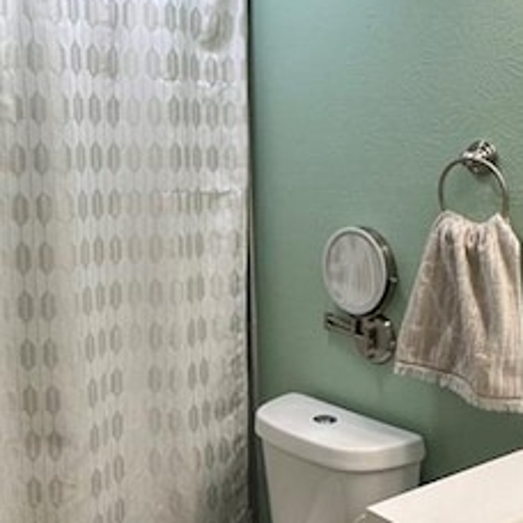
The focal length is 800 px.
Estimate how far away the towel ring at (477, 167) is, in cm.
156.3
